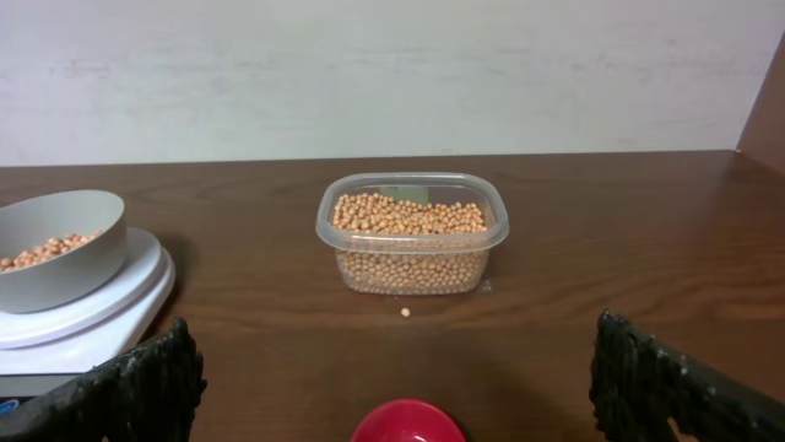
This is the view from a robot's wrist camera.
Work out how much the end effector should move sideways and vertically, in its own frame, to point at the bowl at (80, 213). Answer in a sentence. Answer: To line the gripper up with the bowl at (80, 213) in its own frame, it should move 27.3 cm left and 6.8 cm down.
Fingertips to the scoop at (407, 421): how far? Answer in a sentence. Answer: The separation between the fingertips and the scoop at (407, 421) measures 15.2 cm.
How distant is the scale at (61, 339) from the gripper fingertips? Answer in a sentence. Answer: The distance from the fingertips to the scale is 30.9 cm.
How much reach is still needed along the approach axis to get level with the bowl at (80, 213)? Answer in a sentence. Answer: In the gripper's forward direction, the gap from the tips to the bowl at (80, 213) measures 24.4 cm.
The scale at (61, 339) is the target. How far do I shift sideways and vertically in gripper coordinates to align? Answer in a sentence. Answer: In the end effector's frame, pointing the fingers straight at the scale at (61, 339) calls for a shift of 23.8 cm left and 12.7 cm down.
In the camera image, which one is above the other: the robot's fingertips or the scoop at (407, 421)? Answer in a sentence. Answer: In the camera image, the robot's fingertips are above the scoop at (407, 421).
